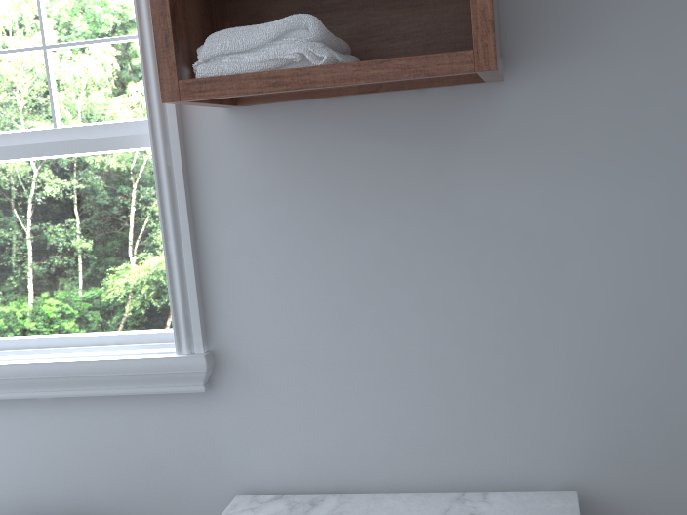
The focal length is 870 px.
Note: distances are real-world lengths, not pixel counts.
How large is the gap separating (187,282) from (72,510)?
709mm

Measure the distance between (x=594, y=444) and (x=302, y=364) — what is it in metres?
0.71

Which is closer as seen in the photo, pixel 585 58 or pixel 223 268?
pixel 585 58

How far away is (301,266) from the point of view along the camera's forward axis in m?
2.06

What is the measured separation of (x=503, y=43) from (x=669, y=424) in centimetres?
93

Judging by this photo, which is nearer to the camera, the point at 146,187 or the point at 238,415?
the point at 238,415

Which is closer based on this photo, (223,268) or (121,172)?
(223,268)

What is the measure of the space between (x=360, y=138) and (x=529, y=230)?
437 millimetres

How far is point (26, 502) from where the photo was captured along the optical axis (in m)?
2.31

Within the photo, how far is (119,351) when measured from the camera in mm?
2202

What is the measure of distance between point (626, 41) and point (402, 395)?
94 cm

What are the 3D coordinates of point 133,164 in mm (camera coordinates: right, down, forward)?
(-3376, -1498, 14111)

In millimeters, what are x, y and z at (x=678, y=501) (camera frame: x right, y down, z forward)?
(767, 560, 1944)

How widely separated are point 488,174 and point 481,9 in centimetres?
47

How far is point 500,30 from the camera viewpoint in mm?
1859

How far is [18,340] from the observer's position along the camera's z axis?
90.2 inches

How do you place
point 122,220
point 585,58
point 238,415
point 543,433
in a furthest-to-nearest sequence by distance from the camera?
point 122,220
point 238,415
point 543,433
point 585,58

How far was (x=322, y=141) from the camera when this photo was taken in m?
2.00

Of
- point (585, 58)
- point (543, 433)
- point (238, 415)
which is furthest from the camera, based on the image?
point (238, 415)

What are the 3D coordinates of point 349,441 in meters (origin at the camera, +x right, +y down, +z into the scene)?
(0.02, 0.45, 2.09)

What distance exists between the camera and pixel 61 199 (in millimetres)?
13890

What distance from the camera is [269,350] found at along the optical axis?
210cm

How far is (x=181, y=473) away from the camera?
2.20 m
